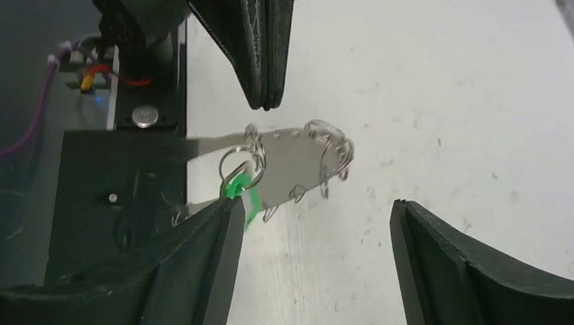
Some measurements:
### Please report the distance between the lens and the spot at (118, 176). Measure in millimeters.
463

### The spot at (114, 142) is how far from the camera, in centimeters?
47.9

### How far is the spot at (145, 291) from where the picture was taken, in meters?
0.071

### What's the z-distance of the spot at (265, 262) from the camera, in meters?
0.447

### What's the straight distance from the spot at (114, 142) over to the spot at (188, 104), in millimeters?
98

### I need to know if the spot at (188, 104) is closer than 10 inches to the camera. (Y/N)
N

